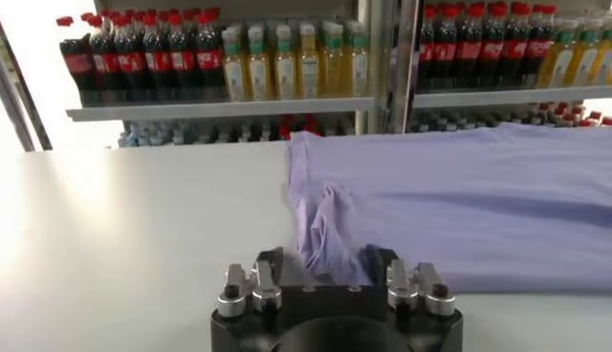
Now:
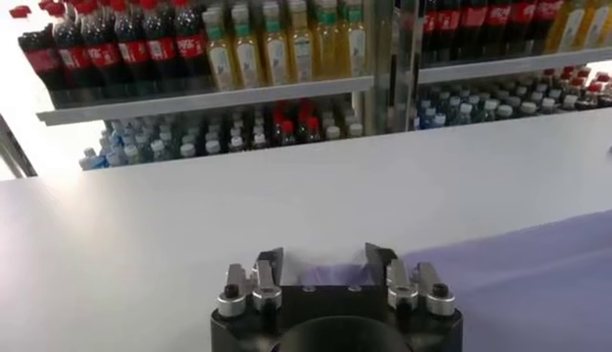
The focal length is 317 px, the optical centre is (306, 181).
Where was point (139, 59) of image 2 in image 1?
[161, 68]
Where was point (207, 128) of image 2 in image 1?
[217, 136]
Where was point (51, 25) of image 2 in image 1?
[89, 34]
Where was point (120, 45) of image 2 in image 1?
[147, 54]
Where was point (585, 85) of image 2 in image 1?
[577, 121]
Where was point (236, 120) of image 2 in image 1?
[245, 131]
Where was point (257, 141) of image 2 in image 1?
hidden
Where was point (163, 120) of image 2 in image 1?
[178, 126]
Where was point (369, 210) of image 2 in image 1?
[339, 189]
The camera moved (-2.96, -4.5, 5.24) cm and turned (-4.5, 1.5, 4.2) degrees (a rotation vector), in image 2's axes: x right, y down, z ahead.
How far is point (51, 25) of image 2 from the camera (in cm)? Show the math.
In image 1: (89, 34)
Lens distortion: small
Without the rotation = (89, 34) rotated by (4.5, -1.5, -4.2) degrees = (56, 17)
Disparity in y = 17 - 25 = -8 px, too small to triangulate
Depth ≈ 76.5 cm
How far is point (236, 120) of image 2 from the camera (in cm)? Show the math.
In image 1: (245, 131)
Lens distortion: small
Without the rotation = (245, 131) rotated by (4.5, -1.5, -4.2) degrees = (231, 110)
Disparity in y = 110 - 120 = -10 px
Pixels from centre = 110 - 181 = -71 px
Depth = (focal length · move down - pixels from centre · move ahead) / disparity = (317 · (-4.5) - (-71) · 5.24) / (-10) = (-1426.5 - (-372.04)) / (-10) = -1054.46 / (-10) = 105.4 cm
